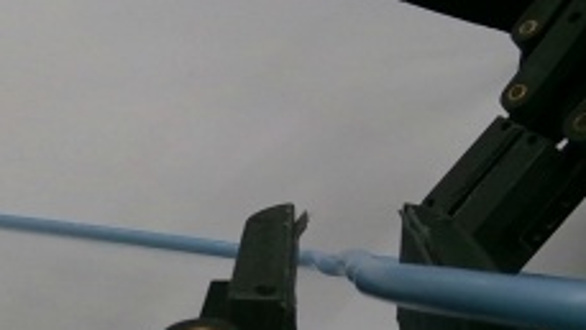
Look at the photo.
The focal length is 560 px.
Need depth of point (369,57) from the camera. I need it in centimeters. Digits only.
38.8
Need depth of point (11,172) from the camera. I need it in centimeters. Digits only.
25.9
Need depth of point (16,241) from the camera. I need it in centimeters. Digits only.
22.5
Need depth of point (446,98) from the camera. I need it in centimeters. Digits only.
35.5
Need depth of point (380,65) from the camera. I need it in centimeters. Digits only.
38.1
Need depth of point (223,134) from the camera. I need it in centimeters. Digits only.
30.1
